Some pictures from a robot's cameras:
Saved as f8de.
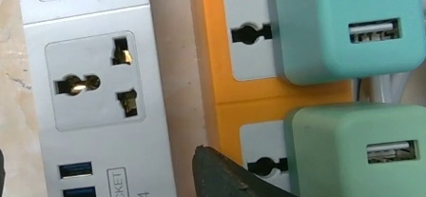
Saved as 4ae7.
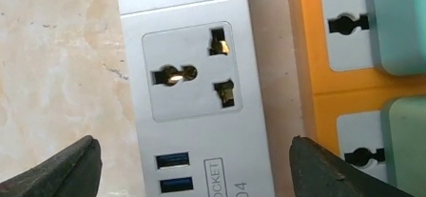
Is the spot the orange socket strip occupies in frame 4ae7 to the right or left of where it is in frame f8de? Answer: Right.
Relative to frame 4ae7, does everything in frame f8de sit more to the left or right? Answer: Left.
